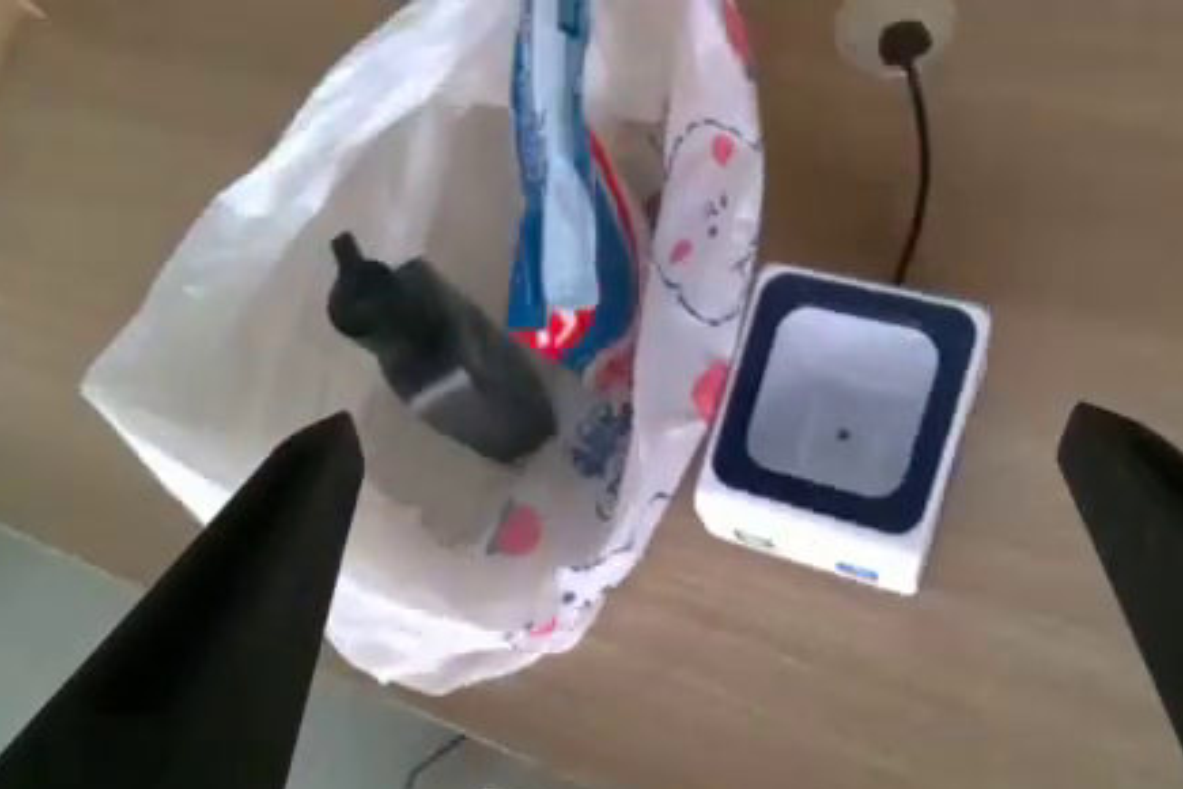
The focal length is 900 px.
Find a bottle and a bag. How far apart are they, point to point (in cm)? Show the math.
Bottle: at (455, 365), depth: about 35.2 cm
Bag: at (490, 553), depth: about 42.8 cm
Offset in the image plane: about 7.9 cm
Depth offset = 42.8 - 35.2 = 7.6 cm
Distance = sqrt(offset in the image plane^2 + depth offset^2) = sqrt(7.9^2 + 7.6^2) = 11.0 cm
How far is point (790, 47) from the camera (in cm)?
45.6
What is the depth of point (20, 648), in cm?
139.6
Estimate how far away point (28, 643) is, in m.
1.396
